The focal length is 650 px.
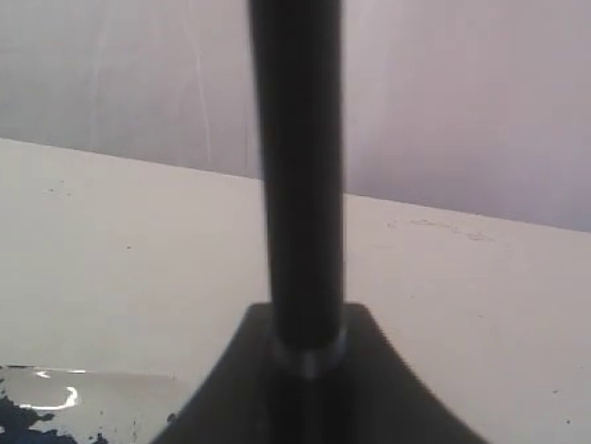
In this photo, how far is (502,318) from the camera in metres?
0.48

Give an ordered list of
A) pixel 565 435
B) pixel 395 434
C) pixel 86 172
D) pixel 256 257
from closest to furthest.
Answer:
pixel 395 434 < pixel 565 435 < pixel 256 257 < pixel 86 172

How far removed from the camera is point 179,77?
27.90 inches

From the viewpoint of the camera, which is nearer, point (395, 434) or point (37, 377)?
point (395, 434)

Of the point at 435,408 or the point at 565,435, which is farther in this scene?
the point at 565,435

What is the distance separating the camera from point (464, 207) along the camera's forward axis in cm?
67.0

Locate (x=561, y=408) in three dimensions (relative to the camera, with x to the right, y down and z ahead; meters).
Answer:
(0.165, 0.115, 0.417)

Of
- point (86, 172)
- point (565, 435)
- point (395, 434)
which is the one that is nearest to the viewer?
point (395, 434)

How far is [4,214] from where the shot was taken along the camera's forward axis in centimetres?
60.2

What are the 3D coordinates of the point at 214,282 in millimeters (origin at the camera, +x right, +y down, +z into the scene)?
(-64, 48, 517)

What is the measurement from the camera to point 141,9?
0.68 metres

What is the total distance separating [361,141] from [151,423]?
371mm

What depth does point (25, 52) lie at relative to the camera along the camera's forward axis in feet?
2.49

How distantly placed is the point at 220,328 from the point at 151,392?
83 millimetres

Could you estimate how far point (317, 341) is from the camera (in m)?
0.10

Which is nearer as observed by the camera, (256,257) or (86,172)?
(256,257)

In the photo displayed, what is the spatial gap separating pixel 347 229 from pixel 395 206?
62mm

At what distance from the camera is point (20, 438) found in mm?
387

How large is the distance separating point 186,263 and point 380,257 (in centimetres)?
16.1

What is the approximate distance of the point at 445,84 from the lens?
0.60 metres

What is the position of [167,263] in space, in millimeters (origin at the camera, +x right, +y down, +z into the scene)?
(-105, 33, 538)

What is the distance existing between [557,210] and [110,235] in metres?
0.42

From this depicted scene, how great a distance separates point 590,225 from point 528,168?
8.4 centimetres
